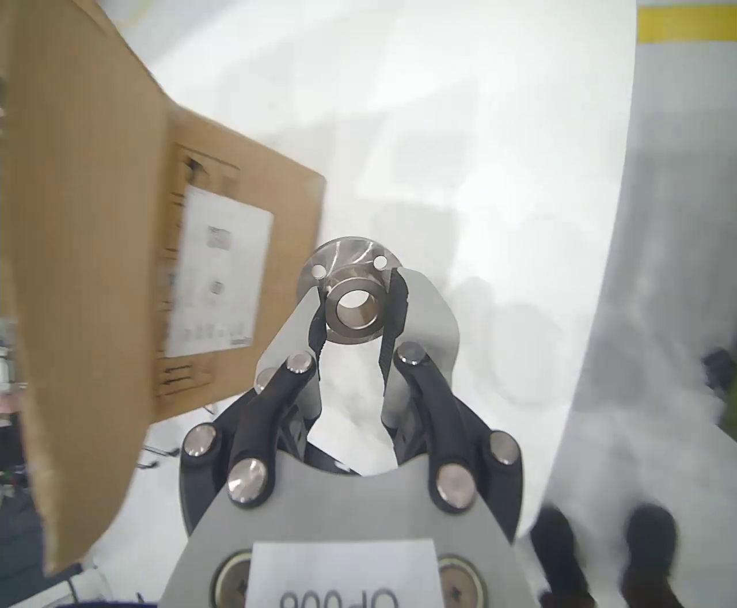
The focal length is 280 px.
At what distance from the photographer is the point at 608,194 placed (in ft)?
0.540

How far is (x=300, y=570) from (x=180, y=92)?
0.685 metres

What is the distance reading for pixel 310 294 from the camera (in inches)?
4.70

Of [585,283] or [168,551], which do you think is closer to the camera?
[585,283]

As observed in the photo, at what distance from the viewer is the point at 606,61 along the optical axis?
15.8 centimetres

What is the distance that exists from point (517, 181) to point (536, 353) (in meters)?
0.126

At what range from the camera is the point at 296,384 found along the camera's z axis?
0.262 ft

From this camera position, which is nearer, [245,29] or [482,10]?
[482,10]

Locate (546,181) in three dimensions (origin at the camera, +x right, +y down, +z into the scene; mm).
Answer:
(135, -81, 184)

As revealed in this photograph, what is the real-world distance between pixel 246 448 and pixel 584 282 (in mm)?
215

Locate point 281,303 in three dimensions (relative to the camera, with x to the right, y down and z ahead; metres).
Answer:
(-0.076, 0.008, 0.284)

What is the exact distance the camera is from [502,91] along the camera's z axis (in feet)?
0.643

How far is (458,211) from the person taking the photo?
0.220 meters

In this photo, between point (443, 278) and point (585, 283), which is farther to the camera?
point (443, 278)

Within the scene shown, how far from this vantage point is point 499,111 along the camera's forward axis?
0.650 feet

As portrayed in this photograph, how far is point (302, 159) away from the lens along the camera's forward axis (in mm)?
315

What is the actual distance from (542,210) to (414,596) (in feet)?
0.718
